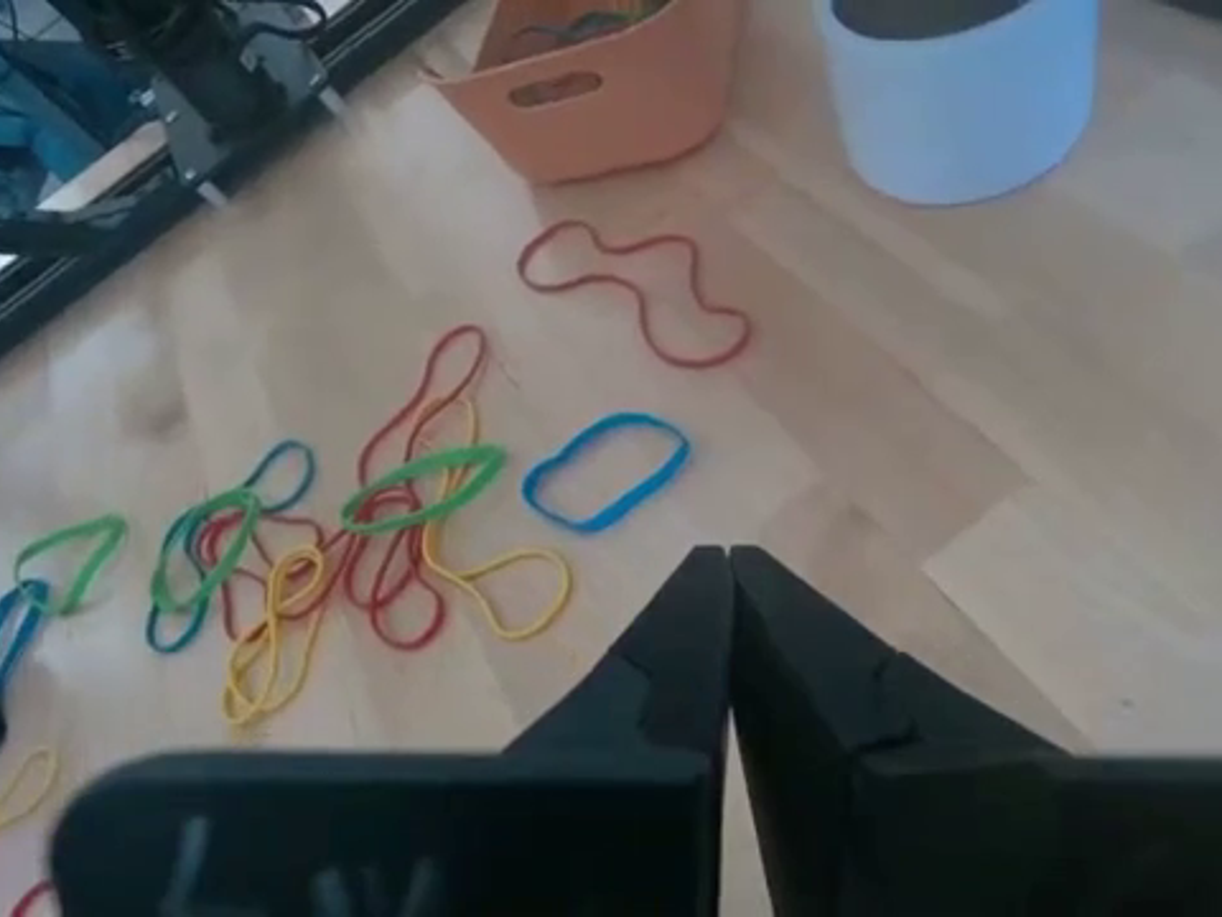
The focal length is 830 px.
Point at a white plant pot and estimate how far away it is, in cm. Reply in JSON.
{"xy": [963, 105], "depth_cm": 29.4}
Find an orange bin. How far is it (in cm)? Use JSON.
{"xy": [599, 105], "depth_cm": 37.7}
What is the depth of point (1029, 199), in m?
0.319
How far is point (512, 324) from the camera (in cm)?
39.6
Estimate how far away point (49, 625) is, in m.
0.416
